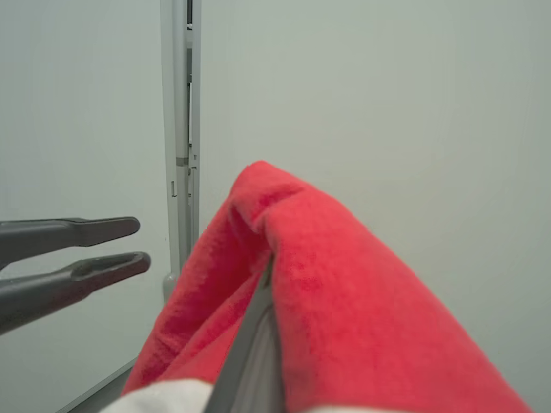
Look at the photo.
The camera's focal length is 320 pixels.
Operator: Which is closest to the camera between the point at <167, 21> and the point at <8, 80>?
(A) the point at <167, 21>
(B) the point at <8, 80>
Robot: B
Operator: Which sits further from the lens, the point at <282, 151> or the point at <536, 160>?
(A) the point at <536, 160>
(B) the point at <282, 151>
Robot: B
Operator: How far off is the point at <542, 149> from whoever took this picture?
(A) 785 mm
(B) 138 mm
(C) 440 mm
(D) 246 mm
Robot: C
Operator: Depth comparison between the point at <370, 72> and the point at <289, 105>: which is farther?
(A) the point at <370, 72>
(B) the point at <289, 105>
Robot: B
Operator: Give the 3D distance separating the point at <167, 21> and the point at <8, 80>.
(A) 143 mm
(B) 72 mm
(C) 285 mm
Robot: C
